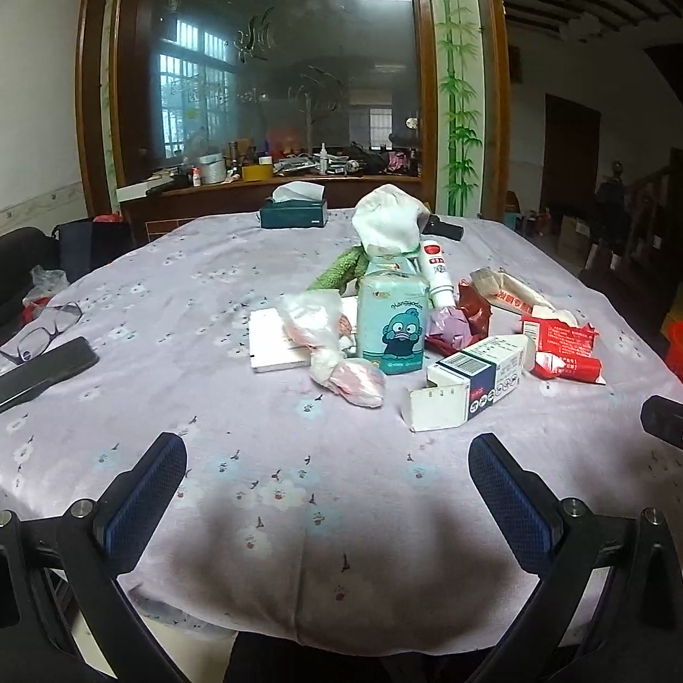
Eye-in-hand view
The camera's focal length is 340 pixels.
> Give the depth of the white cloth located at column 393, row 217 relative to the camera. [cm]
I'd estimate 27.2 centimeters.
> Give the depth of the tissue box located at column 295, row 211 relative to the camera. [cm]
I'd estimate 70.5 centimeters.
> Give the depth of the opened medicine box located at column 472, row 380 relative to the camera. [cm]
I'd estimate 20.4 centimeters.
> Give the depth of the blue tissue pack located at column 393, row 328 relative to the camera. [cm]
I'd estimate 25.0 centimeters.
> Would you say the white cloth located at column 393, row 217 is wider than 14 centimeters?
nope
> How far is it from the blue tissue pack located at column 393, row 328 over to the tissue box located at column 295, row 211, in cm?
Straight line: 54.5 centimeters.
